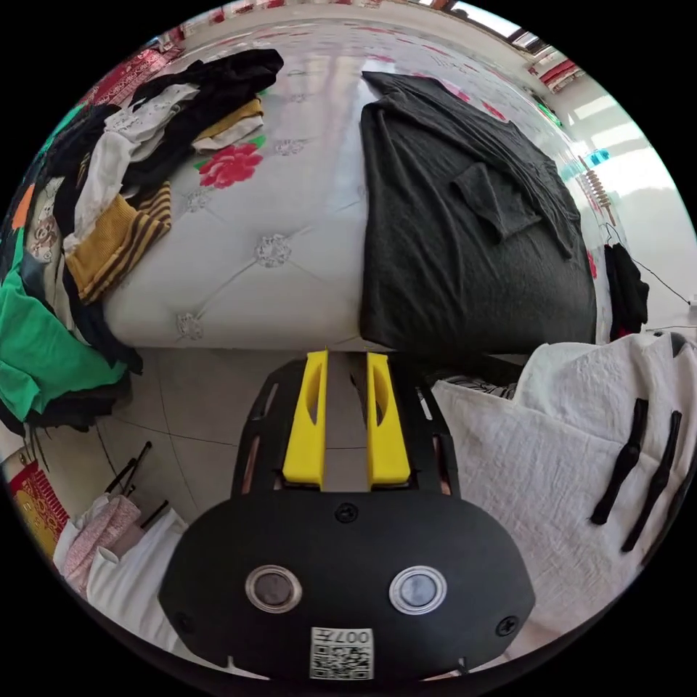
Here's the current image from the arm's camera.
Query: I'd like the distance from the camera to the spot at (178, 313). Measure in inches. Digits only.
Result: 6.7
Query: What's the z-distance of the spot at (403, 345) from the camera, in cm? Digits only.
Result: 21.5
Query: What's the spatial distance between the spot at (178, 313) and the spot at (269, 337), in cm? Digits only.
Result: 10.8
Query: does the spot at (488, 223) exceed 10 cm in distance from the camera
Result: yes
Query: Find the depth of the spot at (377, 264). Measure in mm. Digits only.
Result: 182
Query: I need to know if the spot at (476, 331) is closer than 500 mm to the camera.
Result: yes
